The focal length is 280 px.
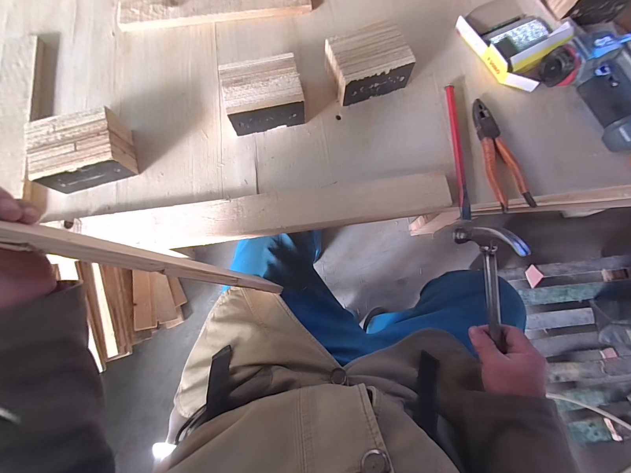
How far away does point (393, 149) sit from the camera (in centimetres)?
46.0

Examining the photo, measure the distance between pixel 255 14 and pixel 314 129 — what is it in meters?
0.26

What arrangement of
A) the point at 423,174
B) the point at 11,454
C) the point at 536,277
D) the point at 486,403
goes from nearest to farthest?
the point at 11,454, the point at 486,403, the point at 423,174, the point at 536,277

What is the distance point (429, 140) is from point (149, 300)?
0.95 meters

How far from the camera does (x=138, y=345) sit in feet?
3.10

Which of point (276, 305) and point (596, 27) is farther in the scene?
point (596, 27)

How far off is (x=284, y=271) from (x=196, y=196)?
19.4cm

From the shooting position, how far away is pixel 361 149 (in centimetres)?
46.2

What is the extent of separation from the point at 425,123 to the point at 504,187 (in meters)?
0.17

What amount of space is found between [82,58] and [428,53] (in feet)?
2.11

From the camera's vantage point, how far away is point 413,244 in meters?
1.10

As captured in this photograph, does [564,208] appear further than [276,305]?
Yes

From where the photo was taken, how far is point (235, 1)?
52.0 centimetres

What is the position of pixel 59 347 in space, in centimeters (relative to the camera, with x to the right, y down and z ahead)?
(-21.6, 9.4, 23.3)

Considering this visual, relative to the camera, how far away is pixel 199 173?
45.6cm

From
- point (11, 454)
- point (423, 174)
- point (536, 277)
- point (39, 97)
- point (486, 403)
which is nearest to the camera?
point (11, 454)

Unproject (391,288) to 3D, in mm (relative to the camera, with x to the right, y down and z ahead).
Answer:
(285, 195, 1031)

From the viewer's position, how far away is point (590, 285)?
2.902ft

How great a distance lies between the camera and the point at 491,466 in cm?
32.7

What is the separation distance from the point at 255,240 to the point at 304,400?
0.33 m

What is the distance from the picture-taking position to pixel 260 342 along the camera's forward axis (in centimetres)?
40.3

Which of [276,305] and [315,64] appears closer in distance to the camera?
[276,305]

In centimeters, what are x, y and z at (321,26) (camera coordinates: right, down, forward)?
(1.2, -39.8, 52.4)
